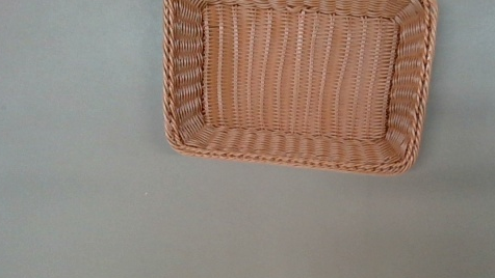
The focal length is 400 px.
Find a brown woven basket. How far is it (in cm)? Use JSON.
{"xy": [294, 68], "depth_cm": 58.0}
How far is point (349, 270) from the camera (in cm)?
65.4
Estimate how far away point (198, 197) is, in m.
0.633
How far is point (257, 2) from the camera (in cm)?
55.0
